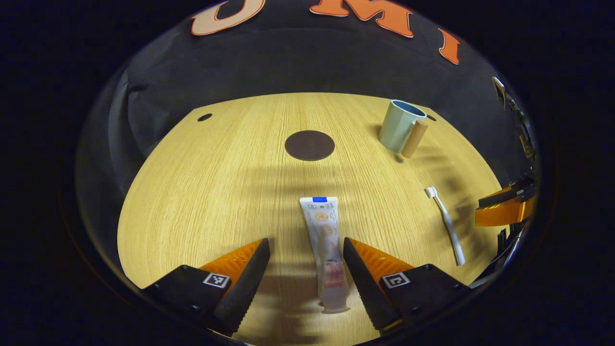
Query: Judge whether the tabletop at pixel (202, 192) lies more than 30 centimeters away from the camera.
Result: no
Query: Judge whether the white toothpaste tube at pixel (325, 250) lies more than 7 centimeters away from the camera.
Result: yes
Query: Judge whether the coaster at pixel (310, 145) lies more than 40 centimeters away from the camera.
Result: no
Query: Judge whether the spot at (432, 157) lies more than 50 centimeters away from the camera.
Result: no
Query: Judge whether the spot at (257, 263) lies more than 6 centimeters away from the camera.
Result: yes
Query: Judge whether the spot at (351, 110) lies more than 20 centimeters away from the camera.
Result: yes
